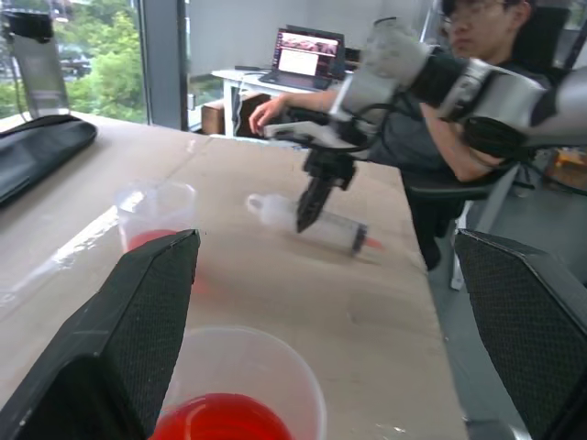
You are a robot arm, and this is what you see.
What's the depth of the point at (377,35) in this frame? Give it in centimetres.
Looks like 36.3 centimetres.
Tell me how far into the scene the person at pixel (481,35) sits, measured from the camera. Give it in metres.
I'd estimate 0.861 metres.
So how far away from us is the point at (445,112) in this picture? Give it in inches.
Roughly 14.8 inches.
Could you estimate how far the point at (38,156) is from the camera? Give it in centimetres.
It's roughly 50.7 centimetres from the lens.
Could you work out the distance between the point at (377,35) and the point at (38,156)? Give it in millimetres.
I get 472 millimetres.
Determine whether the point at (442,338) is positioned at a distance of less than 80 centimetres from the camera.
Yep
